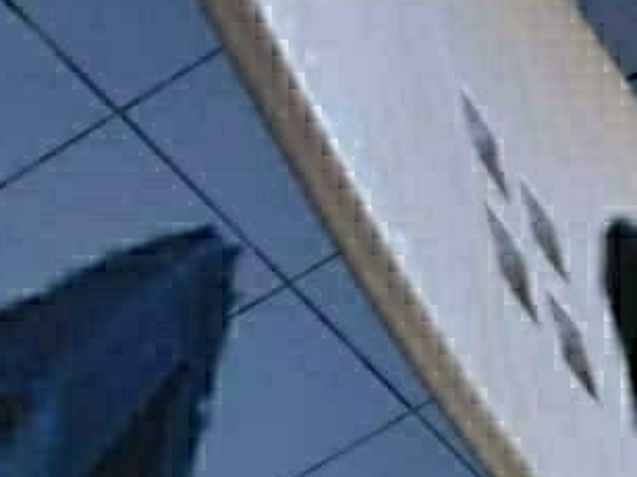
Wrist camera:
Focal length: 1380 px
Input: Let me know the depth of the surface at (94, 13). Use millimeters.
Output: 1113 mm.
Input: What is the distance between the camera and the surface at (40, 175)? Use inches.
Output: 47.8 in.
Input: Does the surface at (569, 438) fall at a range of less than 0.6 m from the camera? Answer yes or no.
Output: Yes.
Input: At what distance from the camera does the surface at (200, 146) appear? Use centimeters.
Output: 122.8 cm.
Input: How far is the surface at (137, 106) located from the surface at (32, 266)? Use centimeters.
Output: 20.1 cm.
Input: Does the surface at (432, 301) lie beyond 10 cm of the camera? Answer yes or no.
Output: Yes.
